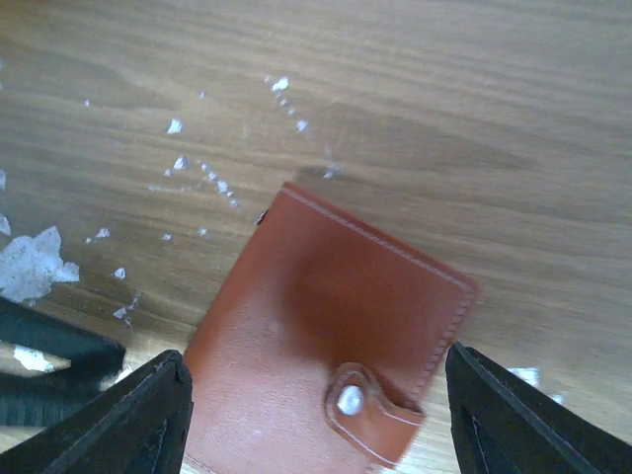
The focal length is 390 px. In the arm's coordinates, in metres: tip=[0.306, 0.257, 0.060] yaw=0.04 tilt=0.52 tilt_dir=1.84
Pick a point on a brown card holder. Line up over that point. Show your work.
Brown card holder: at (326, 333)
Spot straight below the gripper: (332, 341)
Error right in the image ≈ -0.002 m
Error up in the image ≈ 0.003 m
Image right, in the arm's axes = (cos(yaw), sin(yaw)) = (cos(0.04), sin(0.04)) = (0.999, 0.040)
Image up, in the arm's axes = (-sin(yaw), cos(yaw)) = (-0.040, 0.999)
Move = error right × image right + error up × image up = -0.002 × (0.999, 0.040) + 0.003 × (-0.040, 0.999) = (-0.002, 0.003) m
New position = tip + move = (0.306, 0.257) + (-0.002, 0.003) = (0.304, 0.260) m
Distance to move = √((-0.002)² + 0.003²) = 0.004 m
Lined up already (within 0.02 m)? 0.004 < 0.02, so yes
